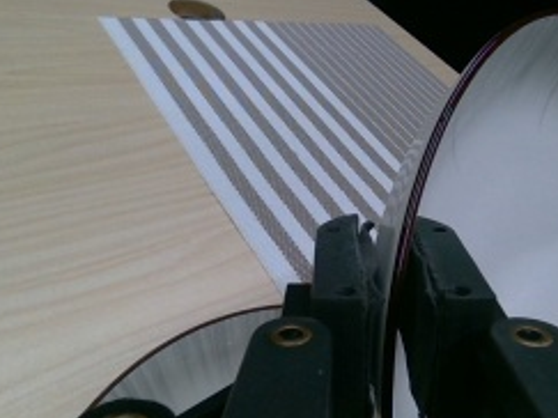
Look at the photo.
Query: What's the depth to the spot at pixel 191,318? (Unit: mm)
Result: 231 millimetres
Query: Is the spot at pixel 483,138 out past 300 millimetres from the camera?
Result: nope
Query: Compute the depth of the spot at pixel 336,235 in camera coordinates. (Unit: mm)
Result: 100 millimetres
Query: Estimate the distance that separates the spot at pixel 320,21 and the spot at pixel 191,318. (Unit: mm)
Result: 392 millimetres
